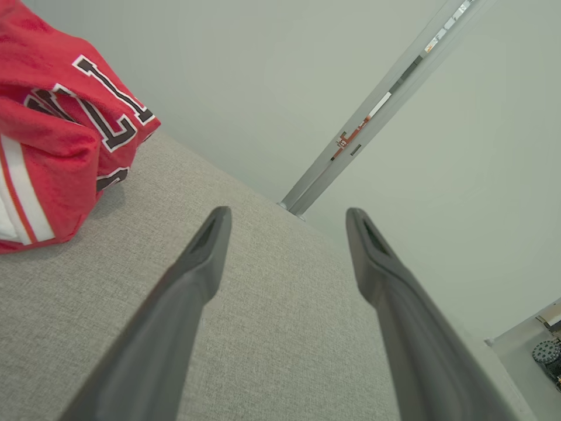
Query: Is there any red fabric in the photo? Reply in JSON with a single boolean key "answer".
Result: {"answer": true}
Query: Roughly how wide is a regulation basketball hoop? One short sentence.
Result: A regulation basketball hoop is about 46 cm (18 inches) across on the inside.
Query: Compare the surface at <355, 365> with the garment seen at <9, 134>: which one is closer to the camera?
Result: The garment seen at <9, 134> is in front.
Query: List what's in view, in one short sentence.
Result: I can see a bunched-up red cloth with black and white markings, two dark gripper fingers, a grey textured surface, a pale panel with a metallic strip, and part of a dark object at the right edge.
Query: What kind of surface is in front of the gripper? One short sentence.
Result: It's a plain grey surface with a fine, fabric-like texture.
